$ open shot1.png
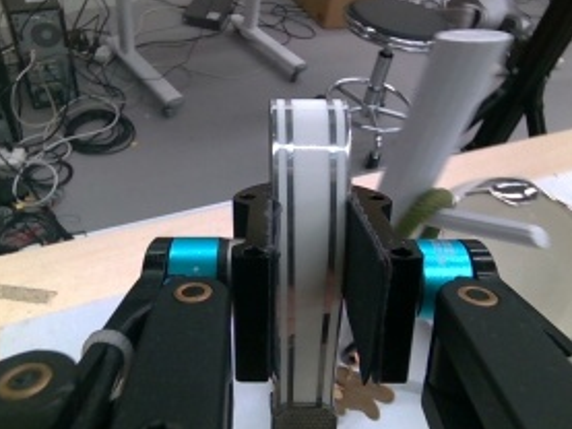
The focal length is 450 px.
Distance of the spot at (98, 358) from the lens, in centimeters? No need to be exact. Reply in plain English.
Around 6 cm.
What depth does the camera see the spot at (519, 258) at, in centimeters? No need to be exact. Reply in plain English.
That's 37 cm.
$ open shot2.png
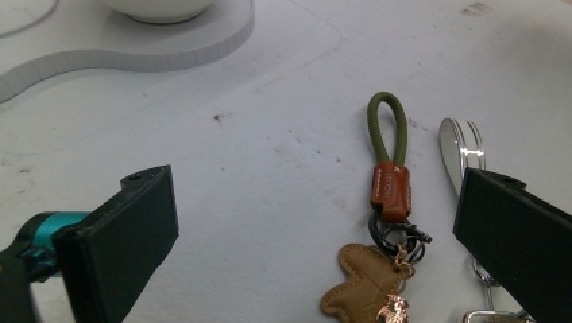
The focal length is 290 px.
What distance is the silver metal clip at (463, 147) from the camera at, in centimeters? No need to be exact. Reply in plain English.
Roughly 18 cm from the viewpoint.
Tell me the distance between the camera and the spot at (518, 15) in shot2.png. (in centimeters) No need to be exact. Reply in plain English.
About 35 cm.
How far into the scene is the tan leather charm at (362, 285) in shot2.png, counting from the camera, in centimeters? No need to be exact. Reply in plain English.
14 cm or so.
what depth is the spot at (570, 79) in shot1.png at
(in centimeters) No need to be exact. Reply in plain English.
Somewhere near 226 cm.
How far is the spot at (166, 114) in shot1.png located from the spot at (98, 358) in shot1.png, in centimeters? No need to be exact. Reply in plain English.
Estimated: 162 cm.
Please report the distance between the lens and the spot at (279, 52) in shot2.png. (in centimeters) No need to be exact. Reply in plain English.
26 cm, roughly.
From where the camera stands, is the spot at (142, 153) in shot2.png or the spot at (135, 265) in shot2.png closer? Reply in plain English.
Should be the spot at (135, 265) in shot2.png.
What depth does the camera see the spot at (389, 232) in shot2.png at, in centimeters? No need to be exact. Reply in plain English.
Somewhere near 16 cm.
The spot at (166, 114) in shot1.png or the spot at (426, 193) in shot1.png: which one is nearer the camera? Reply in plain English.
The spot at (426, 193) in shot1.png sits closer.
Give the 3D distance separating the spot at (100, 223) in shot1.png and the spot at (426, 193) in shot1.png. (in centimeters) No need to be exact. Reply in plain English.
Looks like 118 cm.
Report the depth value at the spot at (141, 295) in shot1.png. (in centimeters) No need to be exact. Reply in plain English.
8 cm from the camera.
